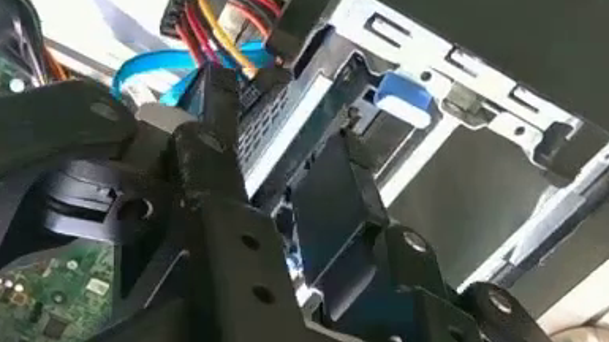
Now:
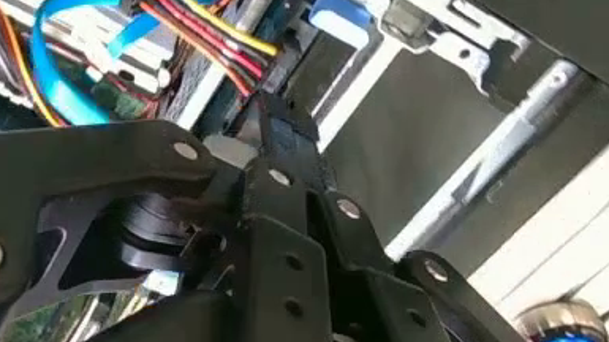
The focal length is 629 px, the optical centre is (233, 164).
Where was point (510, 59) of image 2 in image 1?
[564, 138]
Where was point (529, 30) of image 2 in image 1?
[584, 117]
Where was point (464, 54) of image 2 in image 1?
[519, 131]
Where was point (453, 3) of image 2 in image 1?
[513, 92]
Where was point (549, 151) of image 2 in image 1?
[599, 221]
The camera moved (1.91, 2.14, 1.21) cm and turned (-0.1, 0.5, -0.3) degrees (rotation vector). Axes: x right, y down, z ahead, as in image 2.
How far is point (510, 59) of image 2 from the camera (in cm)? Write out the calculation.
In image 1: (564, 138)
Lens distortion: small
Corrected for the turn = (564, 138) rotated by (0.1, -0.5, 0.3) degrees = (557, 139)
Parallax in y = 139 - 59 = 80 px
Pixels from centre = 139 - 164 = -25 px
Depth = (focal length * move down - pixels from centre * move ahead) / parallax = (629 * 2.14 - (-25) * 1.21) / 80 = (1346.06 - (-30.25)) / 80 = 1376.31 / 80 = 17.2 cm
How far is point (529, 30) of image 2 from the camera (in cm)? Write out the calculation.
In image 1: (584, 117)
Lens distortion: small
Corrected for the turn = (584, 117) rotated by (0.1, -0.5, 0.3) degrees = (577, 118)
Parallax in y = 118 - 30 = 88 px
Pixels from centre = 118 - 164 = -46 px
Depth = (focal length * move down - pixels from centre * move ahead) / parallax = (629 * 2.14 - (-46) * 1.21) / 88 = (1346.06 - (-55.66)) / 88 = 1401.72 / 88 = 15.9 cm
